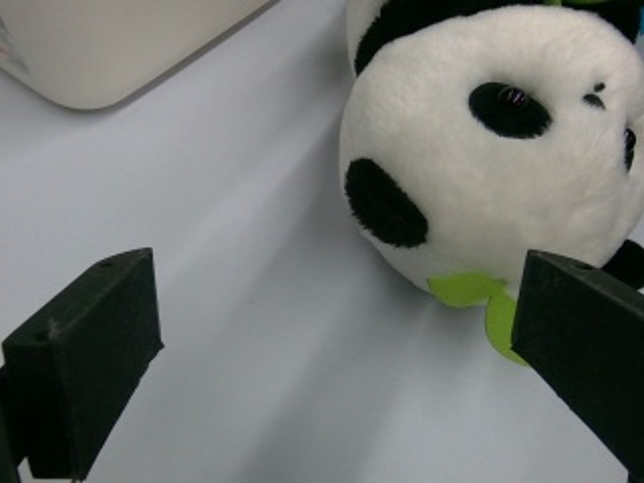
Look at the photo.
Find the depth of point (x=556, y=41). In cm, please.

About 16 centimetres.

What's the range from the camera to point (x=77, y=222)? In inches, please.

Looks like 9 inches.

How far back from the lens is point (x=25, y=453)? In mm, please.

Somewhere near 64 millimetres.

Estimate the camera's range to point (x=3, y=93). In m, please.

That's 0.25 metres.

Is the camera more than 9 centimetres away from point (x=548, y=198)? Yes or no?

yes

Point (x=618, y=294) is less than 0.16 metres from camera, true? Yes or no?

yes

